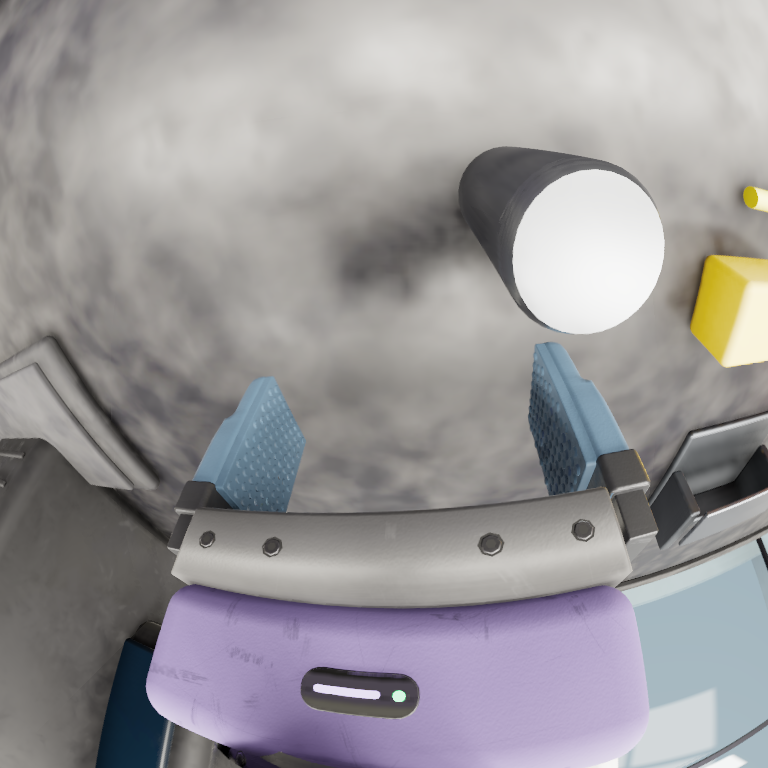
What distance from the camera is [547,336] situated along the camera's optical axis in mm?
165

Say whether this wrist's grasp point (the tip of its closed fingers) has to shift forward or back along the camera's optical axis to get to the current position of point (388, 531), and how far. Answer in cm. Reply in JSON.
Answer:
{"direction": "back", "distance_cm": 6.8}

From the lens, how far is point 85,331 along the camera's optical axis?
18.1cm

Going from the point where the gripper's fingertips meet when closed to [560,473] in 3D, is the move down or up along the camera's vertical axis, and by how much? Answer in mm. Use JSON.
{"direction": "down", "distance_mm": 20}

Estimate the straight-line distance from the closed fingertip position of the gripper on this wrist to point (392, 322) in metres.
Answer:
0.05

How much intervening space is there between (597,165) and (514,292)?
0.04 m

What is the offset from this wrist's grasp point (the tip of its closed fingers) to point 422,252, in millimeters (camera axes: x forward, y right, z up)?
(13, 8, 63)

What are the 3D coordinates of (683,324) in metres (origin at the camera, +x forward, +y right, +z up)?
(0.148, 0.175, 0.035)

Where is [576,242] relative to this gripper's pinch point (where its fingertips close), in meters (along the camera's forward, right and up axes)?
(-0.069, 0.033, 0.036)

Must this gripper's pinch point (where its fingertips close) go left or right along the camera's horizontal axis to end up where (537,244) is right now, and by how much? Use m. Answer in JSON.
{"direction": "right", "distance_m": 0.024}

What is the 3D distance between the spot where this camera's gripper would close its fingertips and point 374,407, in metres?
0.07

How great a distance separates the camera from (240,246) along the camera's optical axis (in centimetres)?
14.5

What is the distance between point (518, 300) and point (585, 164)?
3.5cm

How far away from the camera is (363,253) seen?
0.478 ft

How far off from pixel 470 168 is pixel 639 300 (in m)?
0.08

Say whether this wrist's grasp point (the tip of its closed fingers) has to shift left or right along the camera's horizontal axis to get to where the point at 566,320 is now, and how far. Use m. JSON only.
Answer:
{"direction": "right", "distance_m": 0.035}

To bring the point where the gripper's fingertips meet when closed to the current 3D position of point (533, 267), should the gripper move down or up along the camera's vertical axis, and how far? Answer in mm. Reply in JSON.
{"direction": "up", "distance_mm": 31}

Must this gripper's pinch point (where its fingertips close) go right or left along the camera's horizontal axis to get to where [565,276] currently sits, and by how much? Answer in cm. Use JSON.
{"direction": "right", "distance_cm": 3.2}

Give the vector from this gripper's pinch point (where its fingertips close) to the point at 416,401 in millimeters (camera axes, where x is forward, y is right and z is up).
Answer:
(68, 10, -4)

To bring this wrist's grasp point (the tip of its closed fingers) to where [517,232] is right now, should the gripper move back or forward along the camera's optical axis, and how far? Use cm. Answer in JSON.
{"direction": "back", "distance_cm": 6.8}
